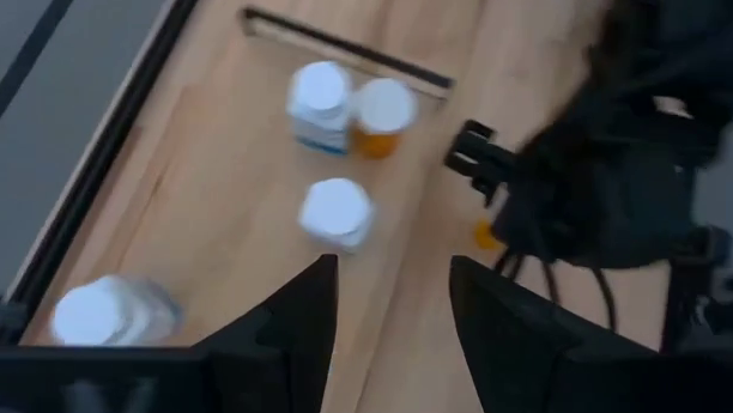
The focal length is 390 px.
Please tell me the depth of the white bottle at x=104, y=314 as seen from the camera. Roughly is fine. Use a full sentence.
The range from the camera to the white bottle at x=104, y=314 is 232mm.
Tell me how far into the scene the point at x=489, y=101 sits, measured from the camera. Roughly is fine. Use a full sentence.
The distance from the camera to the point at x=489, y=101 comes out to 542mm.
Report the point-to-point distance between the point at x=188, y=149 and the white bottle at x=104, y=314. Roughly is fine. Reply in plain English.
Straight-line distance, the point at x=188, y=149 to the white bottle at x=104, y=314: 308mm.
What's the depth to the point at x=50, y=283? Roughly is fine. Use a full sentence.
Relative to the camera, the point at x=50, y=283 sits at a depth of 446mm.
The point at x=558, y=35 — depth? Roughly is fine. Use a full sentence.
In this image, the depth of the point at x=558, y=35 is roughly 577mm.
How far do you reckon the point at x=50, y=283 is from the point at x=558, y=35? Roughly is fine. Use a full sentence.
The estimated distance from the point at x=558, y=35 to the point at x=50, y=283 is 753mm.
What depth would a depth sensor at the camera report for the point at x=400, y=14? Roughly is fine. Use a full sentence.
Seen from the camera, the point at x=400, y=14 lies at a depth of 567mm.
